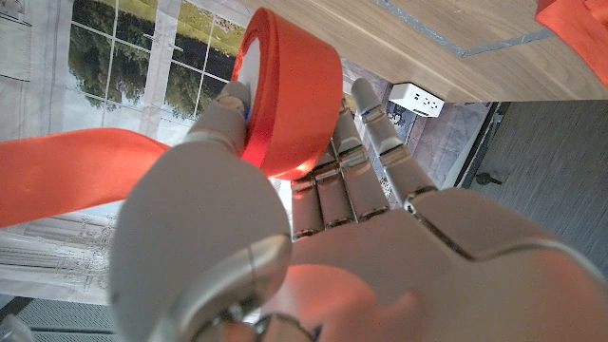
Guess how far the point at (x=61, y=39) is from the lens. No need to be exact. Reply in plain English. I'd say 45 cm.
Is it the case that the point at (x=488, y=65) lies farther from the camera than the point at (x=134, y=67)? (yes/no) no
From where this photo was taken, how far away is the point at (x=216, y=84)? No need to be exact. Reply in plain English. Roughly 54 cm from the viewpoint.
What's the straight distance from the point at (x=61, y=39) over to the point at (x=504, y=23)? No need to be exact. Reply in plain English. Roughly 81 cm.
